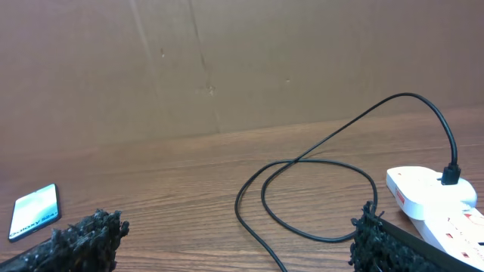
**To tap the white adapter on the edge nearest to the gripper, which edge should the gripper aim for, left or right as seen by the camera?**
Left

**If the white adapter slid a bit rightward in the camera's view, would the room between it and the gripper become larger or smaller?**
Larger

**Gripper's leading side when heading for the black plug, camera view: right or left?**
Right

